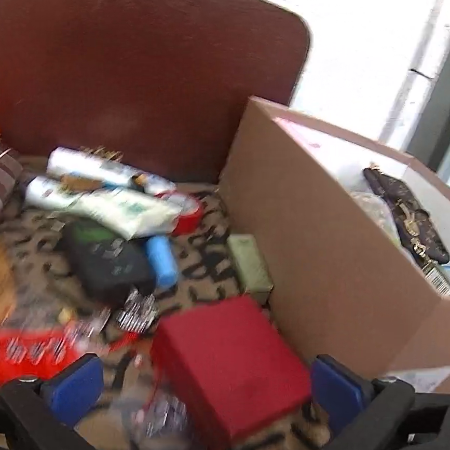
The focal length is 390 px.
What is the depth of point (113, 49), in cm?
32.7
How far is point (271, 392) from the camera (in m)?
0.208
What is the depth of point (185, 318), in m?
0.232
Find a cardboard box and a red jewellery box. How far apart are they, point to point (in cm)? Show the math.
Cardboard box: pixel (351, 299), depth ~ 21.6 cm
Red jewellery box: pixel (236, 376), depth ~ 21.0 cm
Difference in the image plane ~ 8.1 cm
Depth difference = 21.6 - 21.0 = 0.6 cm
Straight-line distance = sqrt(difference in the image plane**2 + depth difference**2) = sqrt(8.1**2 + 0.6**2) = 8.1 cm
